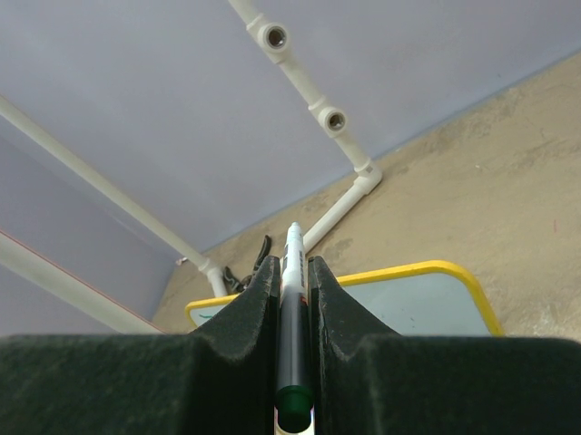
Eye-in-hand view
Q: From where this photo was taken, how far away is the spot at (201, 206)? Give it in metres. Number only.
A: 0.976
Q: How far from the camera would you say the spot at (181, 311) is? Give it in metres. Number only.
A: 0.903
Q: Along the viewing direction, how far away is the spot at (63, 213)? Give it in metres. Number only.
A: 0.949
